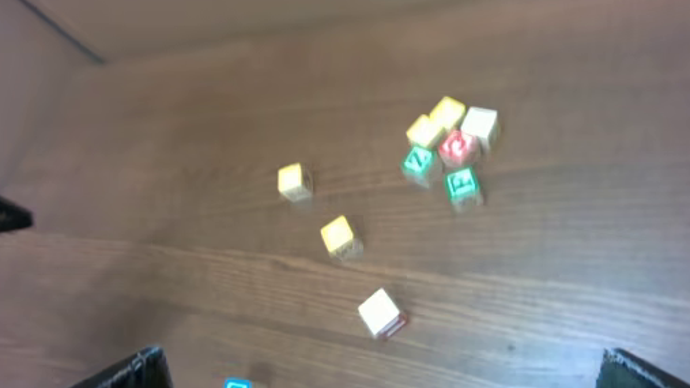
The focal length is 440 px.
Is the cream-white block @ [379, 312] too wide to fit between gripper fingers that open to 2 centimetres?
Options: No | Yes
Yes
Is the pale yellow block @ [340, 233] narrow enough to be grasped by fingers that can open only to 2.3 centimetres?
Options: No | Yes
No
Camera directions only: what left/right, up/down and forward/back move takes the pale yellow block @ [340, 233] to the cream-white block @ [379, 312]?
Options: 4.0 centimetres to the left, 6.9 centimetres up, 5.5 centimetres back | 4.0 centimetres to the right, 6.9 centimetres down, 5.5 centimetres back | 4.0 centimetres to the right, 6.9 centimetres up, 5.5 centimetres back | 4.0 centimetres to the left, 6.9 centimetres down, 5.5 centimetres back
4.0 centimetres to the right, 6.9 centimetres down, 5.5 centimetres back
